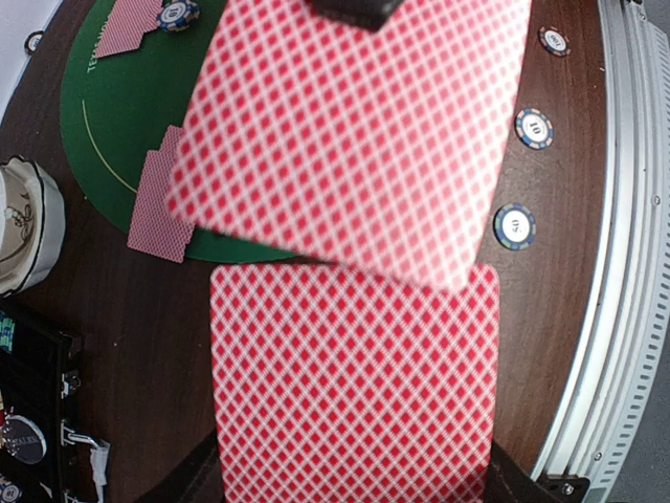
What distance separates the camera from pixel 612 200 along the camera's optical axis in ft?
0.90

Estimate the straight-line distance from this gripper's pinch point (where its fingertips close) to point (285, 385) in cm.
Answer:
3.7

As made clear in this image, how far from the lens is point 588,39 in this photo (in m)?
0.28

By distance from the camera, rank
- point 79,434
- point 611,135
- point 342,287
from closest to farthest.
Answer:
point 342,287 < point 79,434 < point 611,135

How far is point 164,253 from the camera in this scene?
268 millimetres

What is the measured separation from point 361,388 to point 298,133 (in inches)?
2.03

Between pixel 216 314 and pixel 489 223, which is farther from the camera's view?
pixel 489 223

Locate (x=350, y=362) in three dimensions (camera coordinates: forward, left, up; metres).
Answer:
(0.070, -0.001, -0.020)

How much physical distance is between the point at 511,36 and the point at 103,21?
17.91 inches

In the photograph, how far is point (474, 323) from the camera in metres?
0.07

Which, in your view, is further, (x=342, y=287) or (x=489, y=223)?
(x=489, y=223)

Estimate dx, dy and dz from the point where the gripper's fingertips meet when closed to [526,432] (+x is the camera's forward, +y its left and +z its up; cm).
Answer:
(17.5, -16.6, -10.3)

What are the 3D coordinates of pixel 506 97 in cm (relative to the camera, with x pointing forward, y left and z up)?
(6.0, -3.2, 3.3)

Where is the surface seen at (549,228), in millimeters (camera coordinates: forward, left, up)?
(274, -180, 29)

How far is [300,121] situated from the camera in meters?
0.06

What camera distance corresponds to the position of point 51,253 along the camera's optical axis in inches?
10.02

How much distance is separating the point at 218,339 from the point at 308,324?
0.02 metres

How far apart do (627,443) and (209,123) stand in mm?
450

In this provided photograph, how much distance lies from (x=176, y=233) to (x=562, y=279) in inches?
13.16

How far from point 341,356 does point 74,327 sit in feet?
1.10

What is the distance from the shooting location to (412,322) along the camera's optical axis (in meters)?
0.07

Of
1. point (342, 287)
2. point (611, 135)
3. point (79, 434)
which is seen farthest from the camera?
point (611, 135)

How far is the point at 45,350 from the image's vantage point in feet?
0.78

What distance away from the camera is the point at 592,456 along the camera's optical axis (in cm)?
26.3

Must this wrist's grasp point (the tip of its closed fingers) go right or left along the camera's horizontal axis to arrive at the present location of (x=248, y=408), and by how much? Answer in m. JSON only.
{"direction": "left", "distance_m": 0.022}

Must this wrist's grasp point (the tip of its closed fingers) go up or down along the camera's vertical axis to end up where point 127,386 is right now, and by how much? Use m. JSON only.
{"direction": "down", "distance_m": 0.062}
